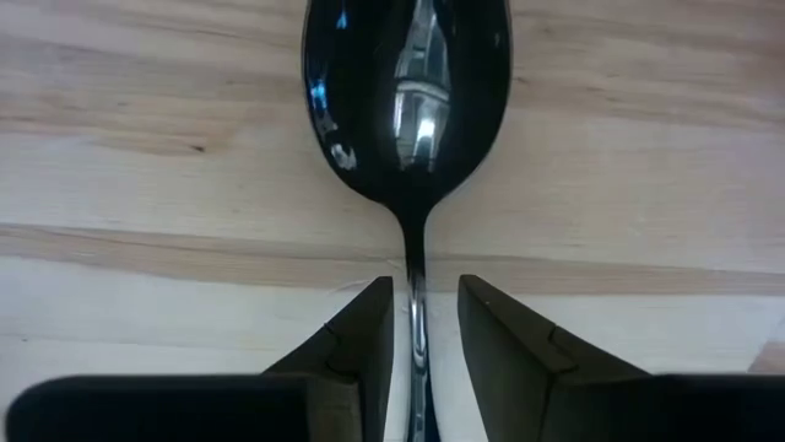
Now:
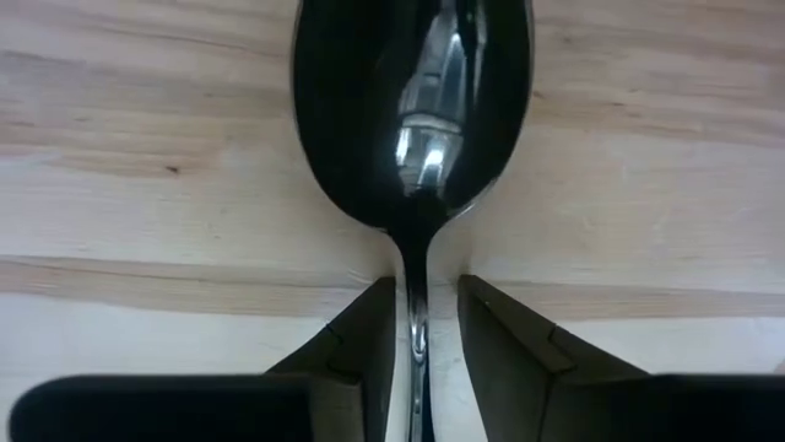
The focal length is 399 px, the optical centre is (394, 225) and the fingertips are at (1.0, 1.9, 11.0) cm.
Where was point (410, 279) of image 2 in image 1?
[409, 254]
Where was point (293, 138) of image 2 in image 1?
[304, 119]
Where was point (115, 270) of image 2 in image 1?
[146, 241]
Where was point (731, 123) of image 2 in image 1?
[706, 107]
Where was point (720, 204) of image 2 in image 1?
[699, 184]
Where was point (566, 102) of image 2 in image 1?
[547, 87]
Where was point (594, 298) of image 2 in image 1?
[581, 275]
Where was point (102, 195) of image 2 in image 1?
[137, 172]
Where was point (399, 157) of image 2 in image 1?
[395, 129]
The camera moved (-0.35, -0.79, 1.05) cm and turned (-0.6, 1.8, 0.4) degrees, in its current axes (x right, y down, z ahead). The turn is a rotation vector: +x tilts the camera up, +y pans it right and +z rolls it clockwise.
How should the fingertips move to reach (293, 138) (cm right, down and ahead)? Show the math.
In image 1: (304, 119)
Lens distortion: small
With the camera's turn undone = (304, 119) rotated by (0.6, -1.8, -0.4) degrees = (290, 114)
Parallax in y = 114 - 138 = -24 px
Pixels from centre = 114 - 225 = -111 px
Depth = (focal length * move down - pixels from centre * move ahead) / parallax = (399 * (-0.79) - (-111) * 1.05) / (-24) = (-315.21 - (-116.55)) / (-24) = -198.66 / (-24) = 8.3 cm
Right of the camera = (x - centre x) * depth / focal length = (293 - 394) * 8.3 / 399 = -2.1 cm
Down from the camera = (y - centre y) * depth / focal length = (138 - 225) * 8.3 / 399 = -1.8 cm
Offset = (right, down, depth) - fingertips = (-2.1, -1.8, 8.3) - (1.0, 1.9, 11.0) = (-3.1, -3.7, -2.7) cm
Between the fingers? no
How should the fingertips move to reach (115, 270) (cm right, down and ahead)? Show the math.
In image 1: (146, 241)
Lens distortion: small
With the camera's turn undone = (146, 241) rotated by (0.6, -1.8, -0.4) degrees = (128, 239)
Parallax in y = 239 - 270 = -31 px
Pixels from centre = 239 - 225 = 14 px
Depth = (focal length * move down - pixels from centre * move ahead) / parallax = (399 * (-0.79) - 14 * 1.05) / (-31) = (-315.21 - 14.7) / (-31) = -329.91 / (-31) = 10.6 cm
Right of the camera = (x - centre x) * depth / focal length = (115 - 394) * 10.6 / 399 = -7.4 cm
Down from the camera = (y - centre y) * depth / focal length = (270 - 225) * 10.6 / 399 = 1.2 cm
Offset = (right, down, depth) - fingertips = (-7.4, 1.2, 10.6) - (1.0, 1.9, 11.0) = (-8.4, -0.7, -0.4) cm
Between the fingers? no
